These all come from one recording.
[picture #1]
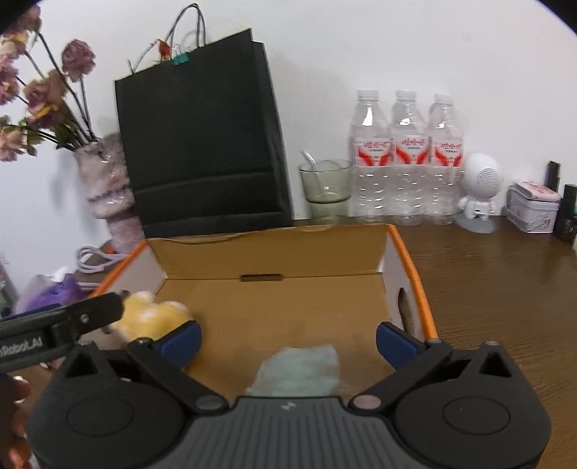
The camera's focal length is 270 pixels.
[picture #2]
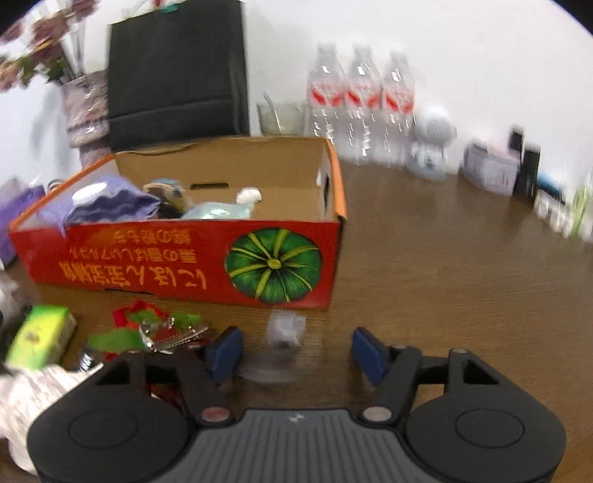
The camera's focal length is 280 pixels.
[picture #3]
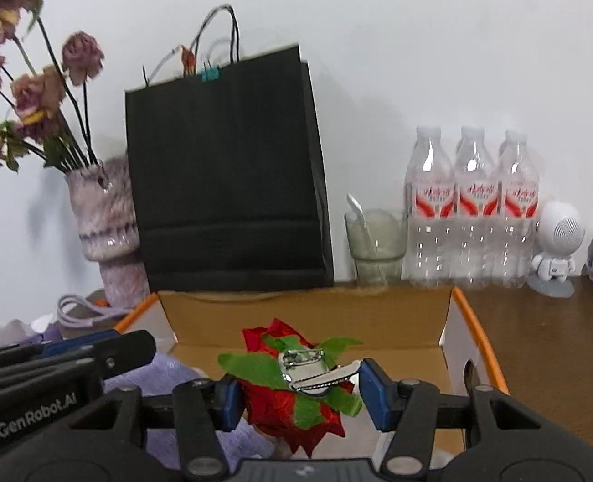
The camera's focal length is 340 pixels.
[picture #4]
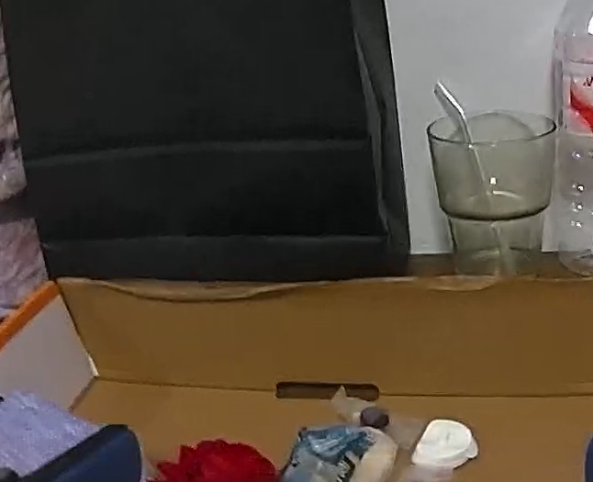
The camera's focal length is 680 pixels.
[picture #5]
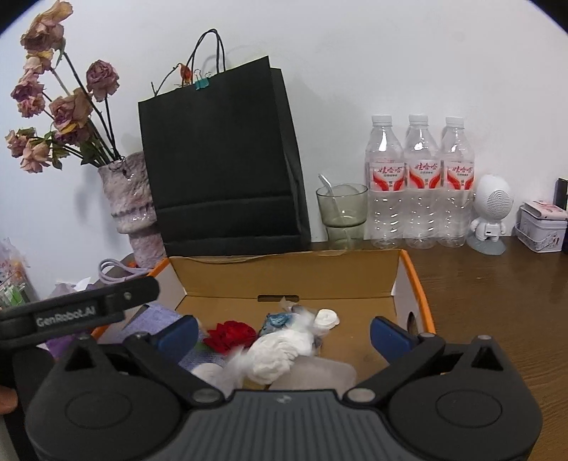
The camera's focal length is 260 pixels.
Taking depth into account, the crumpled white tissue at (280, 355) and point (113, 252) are 0.735m apart.
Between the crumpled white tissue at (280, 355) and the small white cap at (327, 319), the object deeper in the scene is the small white cap.
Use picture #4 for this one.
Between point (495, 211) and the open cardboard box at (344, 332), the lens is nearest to the open cardboard box at (344, 332).
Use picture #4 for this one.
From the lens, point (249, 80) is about 0.398m away.
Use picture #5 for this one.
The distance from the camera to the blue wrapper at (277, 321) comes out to 0.290m.
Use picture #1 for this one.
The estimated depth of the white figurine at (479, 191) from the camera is 0.360m.
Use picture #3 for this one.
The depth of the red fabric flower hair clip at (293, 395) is 0.110m.
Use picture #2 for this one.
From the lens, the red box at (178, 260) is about 0.168m away.
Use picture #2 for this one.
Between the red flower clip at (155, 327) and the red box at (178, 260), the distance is 0.052m.
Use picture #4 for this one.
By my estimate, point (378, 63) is 0.423m from the camera.
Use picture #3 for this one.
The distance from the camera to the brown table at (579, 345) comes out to 0.278m.
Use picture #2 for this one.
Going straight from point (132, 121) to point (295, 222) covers 0.441m.
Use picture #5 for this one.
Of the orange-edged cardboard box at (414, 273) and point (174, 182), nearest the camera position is the orange-edged cardboard box at (414, 273).
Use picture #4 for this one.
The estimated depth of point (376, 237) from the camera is 0.413m.
